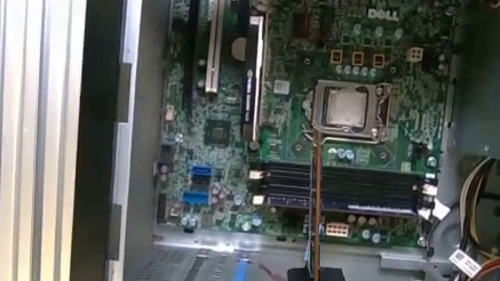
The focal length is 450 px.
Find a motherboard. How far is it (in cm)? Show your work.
Pixel: (278, 58)
Endpoints: (164, 85), (444, 114)
Size in pixels = √((444 − 164)² + (114 − 85)²) = 281 px
Physical size ≈ 24.6 cm
Distance = focal length × physical size ÷ size in pixels = 450 × 24.6 ÷ 281 = 39.4 cm
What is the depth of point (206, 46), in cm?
38.4
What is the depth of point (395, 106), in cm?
39.6
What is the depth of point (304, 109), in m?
0.393
